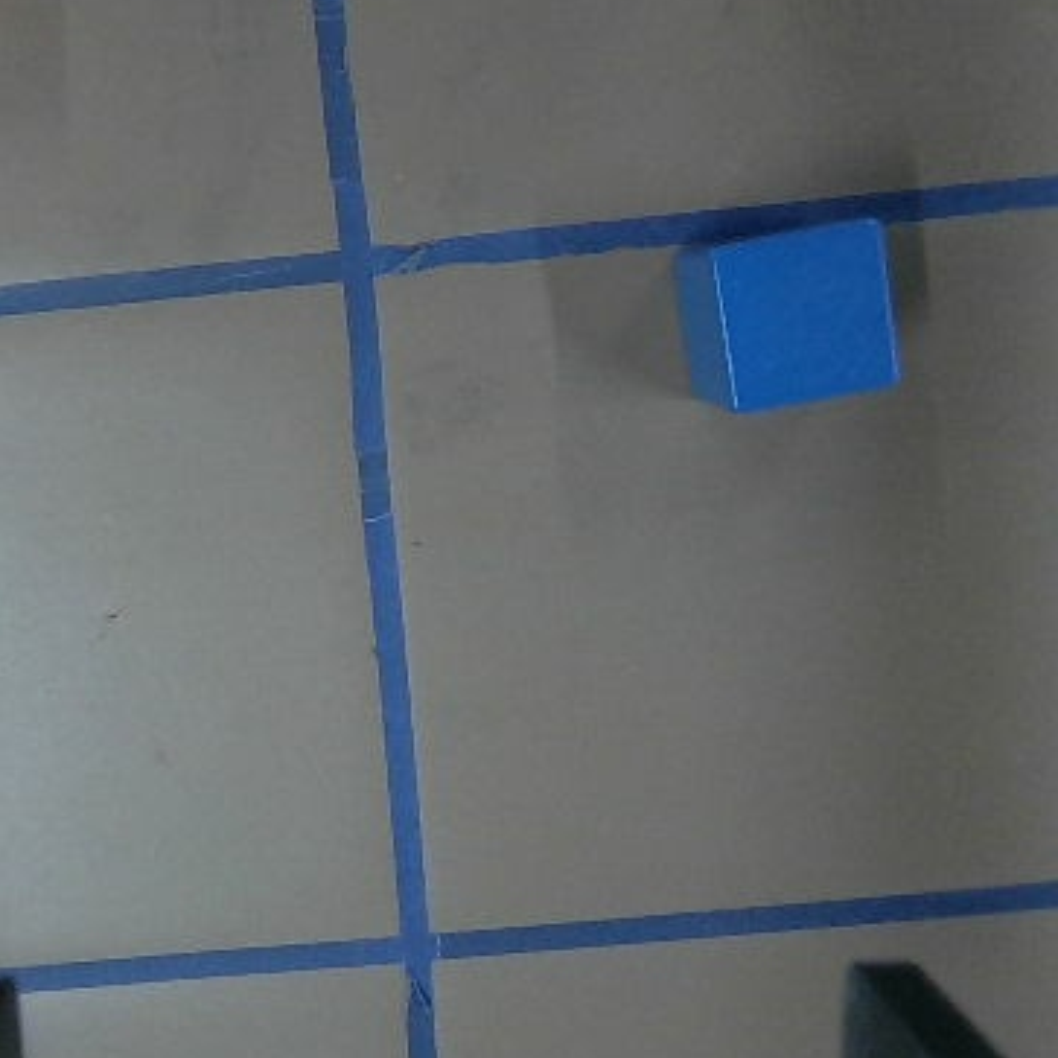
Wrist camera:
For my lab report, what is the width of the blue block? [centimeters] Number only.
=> 6.2
